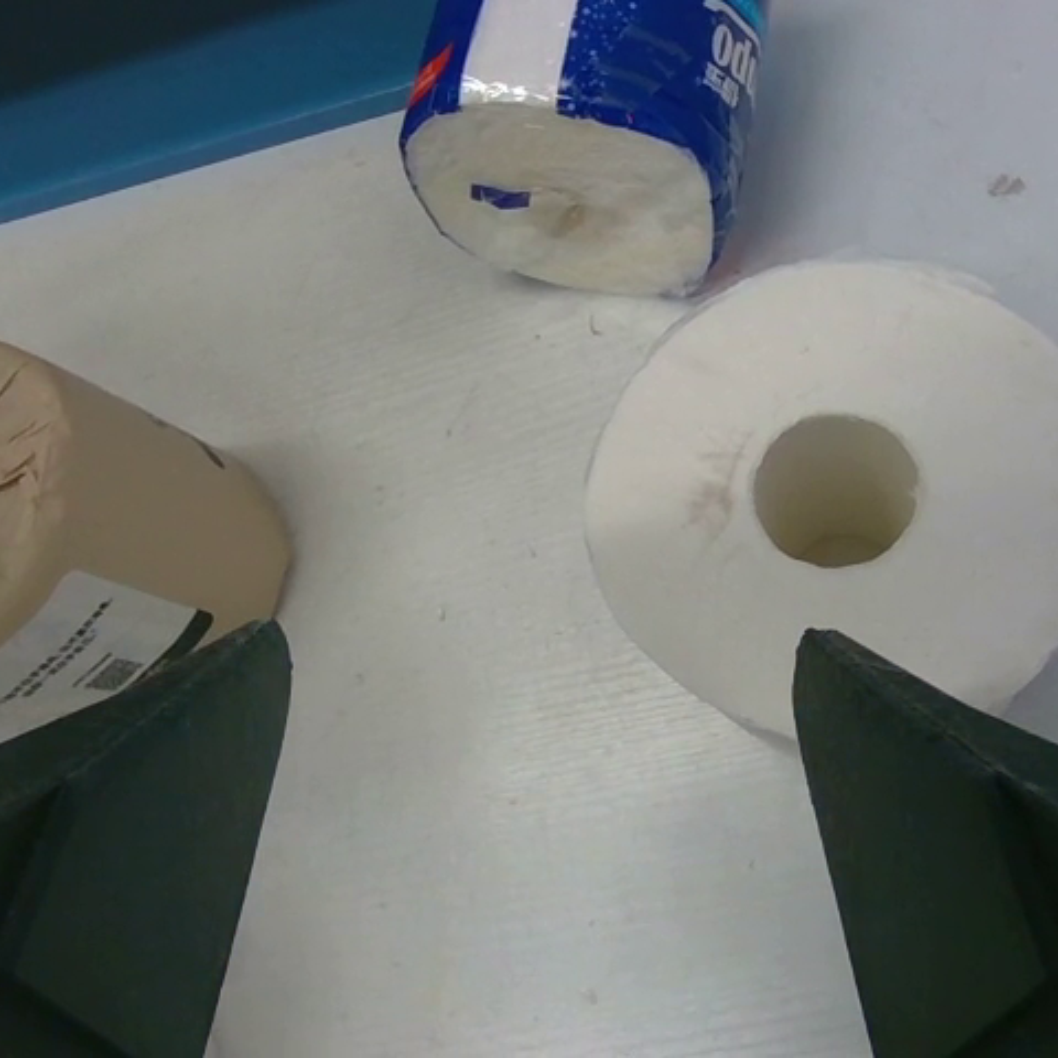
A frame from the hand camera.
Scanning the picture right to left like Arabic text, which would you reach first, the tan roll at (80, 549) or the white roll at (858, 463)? the white roll
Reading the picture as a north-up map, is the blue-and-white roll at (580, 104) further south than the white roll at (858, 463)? no
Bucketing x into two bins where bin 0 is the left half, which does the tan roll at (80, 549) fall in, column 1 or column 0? column 0
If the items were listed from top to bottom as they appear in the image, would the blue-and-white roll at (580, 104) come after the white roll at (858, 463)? no
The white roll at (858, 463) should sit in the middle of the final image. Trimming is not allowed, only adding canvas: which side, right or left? right
